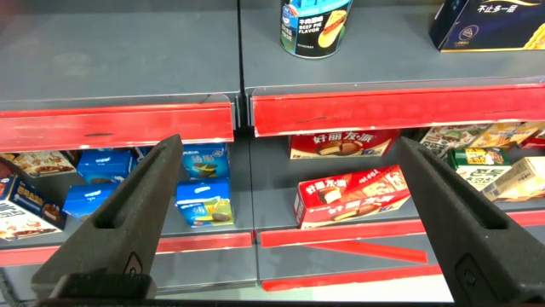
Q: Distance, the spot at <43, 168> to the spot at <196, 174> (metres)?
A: Approx. 0.338 m
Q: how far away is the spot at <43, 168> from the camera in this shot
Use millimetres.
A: Approx. 609 mm
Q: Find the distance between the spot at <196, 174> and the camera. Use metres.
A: Approx. 0.609 m
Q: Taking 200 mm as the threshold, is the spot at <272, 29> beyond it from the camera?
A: Yes
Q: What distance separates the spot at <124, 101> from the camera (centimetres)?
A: Approx. 26.4 cm
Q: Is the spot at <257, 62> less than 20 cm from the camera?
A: No
